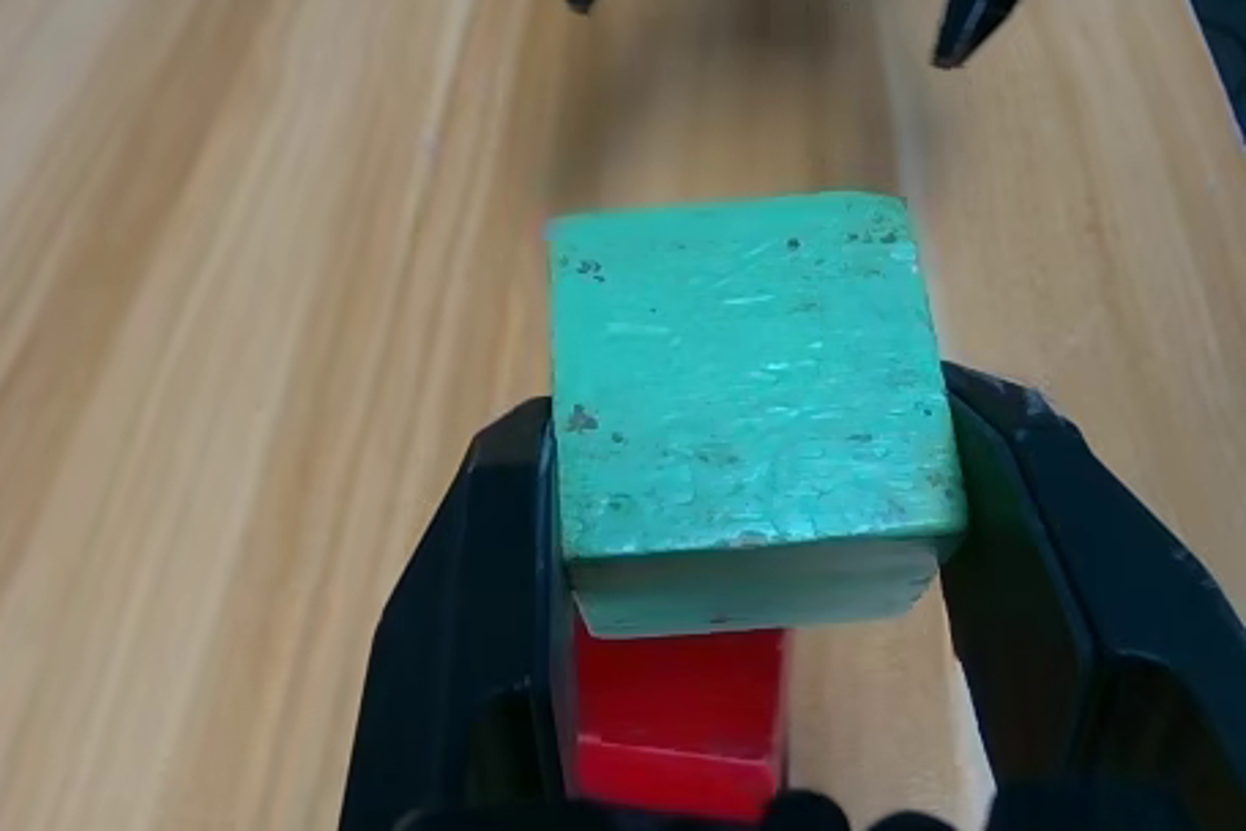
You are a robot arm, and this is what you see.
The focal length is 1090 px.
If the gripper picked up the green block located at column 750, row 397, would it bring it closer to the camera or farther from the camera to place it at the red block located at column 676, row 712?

farther

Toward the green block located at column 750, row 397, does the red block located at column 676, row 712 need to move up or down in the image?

up

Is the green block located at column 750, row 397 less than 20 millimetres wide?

no

